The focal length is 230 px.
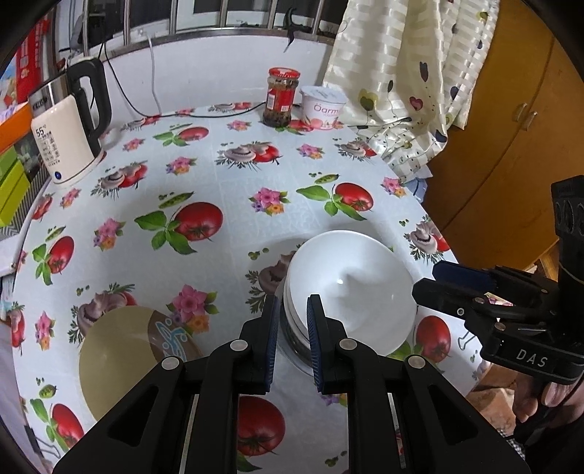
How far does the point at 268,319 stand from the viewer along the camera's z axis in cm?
9.6

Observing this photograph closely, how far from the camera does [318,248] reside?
174 mm

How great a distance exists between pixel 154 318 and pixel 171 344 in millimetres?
29

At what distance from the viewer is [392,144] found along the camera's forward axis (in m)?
0.587

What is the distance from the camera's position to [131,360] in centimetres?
15.3

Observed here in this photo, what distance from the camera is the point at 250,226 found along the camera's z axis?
288mm

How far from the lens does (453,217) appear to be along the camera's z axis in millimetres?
853

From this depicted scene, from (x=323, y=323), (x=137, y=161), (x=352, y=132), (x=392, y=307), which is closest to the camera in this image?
(x=323, y=323)

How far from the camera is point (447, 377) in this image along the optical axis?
0.668ft

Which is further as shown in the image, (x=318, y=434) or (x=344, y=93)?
(x=344, y=93)

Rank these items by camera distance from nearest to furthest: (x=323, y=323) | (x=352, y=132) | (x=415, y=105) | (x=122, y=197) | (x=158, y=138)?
(x=323, y=323)
(x=122, y=197)
(x=158, y=138)
(x=352, y=132)
(x=415, y=105)

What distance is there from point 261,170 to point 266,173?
0.012 meters

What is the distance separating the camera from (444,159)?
0.819 metres

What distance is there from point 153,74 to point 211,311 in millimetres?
665

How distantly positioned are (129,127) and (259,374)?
62.8 centimetres

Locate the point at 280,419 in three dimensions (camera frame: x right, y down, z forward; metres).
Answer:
(-0.010, 0.168, 0.168)

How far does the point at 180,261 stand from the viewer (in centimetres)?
24.4

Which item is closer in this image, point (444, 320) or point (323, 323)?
point (323, 323)

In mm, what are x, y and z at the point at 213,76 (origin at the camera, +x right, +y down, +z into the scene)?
(-227, -497, 497)

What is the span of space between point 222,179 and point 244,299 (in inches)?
7.80

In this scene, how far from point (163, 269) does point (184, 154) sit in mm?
236

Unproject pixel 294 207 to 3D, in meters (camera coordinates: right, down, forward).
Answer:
(0.006, -0.054, 0.319)

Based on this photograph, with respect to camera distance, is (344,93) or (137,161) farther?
(344,93)
